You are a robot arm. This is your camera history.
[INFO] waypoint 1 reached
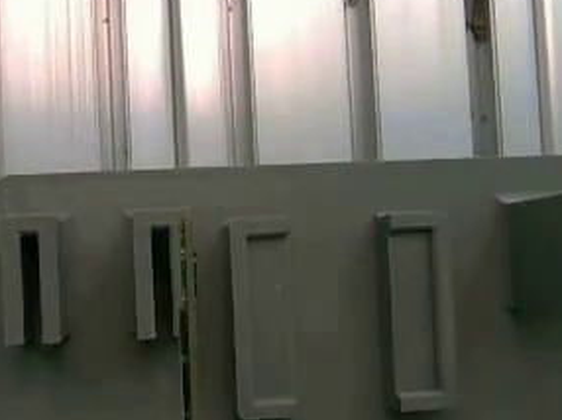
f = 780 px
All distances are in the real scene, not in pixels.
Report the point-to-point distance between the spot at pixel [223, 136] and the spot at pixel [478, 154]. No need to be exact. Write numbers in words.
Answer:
Eight centimetres.
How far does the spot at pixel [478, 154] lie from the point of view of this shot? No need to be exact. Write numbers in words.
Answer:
Twenty-seven centimetres.
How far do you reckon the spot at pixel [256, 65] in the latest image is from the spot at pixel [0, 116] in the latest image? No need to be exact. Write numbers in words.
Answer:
Eight centimetres.
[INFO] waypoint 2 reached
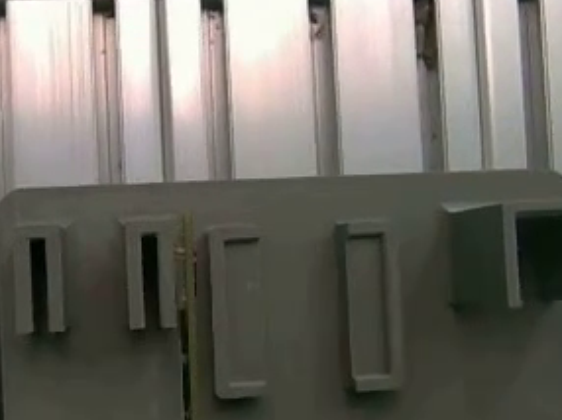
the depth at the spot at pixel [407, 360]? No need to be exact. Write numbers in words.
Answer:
Twenty-eight centimetres.
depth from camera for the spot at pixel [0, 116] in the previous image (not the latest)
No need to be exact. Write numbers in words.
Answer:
Twenty-four centimetres.
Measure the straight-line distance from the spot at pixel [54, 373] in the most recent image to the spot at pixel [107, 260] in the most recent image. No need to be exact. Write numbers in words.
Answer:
Four centimetres.
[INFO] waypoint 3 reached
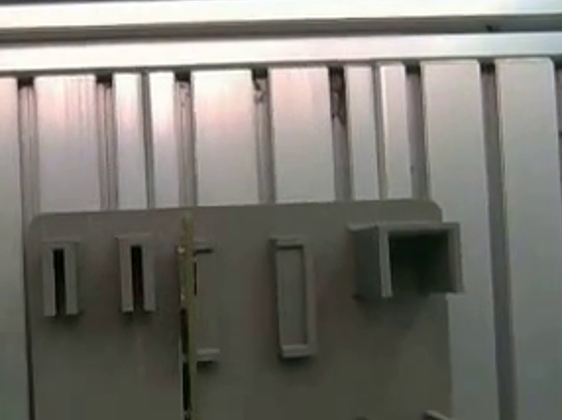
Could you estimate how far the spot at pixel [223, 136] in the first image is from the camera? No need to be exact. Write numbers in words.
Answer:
Twenty-five centimetres.
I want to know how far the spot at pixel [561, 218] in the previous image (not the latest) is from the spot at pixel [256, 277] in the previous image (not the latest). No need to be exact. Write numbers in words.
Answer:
Ten centimetres.
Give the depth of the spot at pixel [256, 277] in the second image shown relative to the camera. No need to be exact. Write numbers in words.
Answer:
Twenty-seven centimetres.
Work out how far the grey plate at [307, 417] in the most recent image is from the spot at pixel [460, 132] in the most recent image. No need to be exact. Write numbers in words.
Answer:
Seventeen centimetres.
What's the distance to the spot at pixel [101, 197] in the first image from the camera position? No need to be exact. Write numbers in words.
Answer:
Twenty-three centimetres.
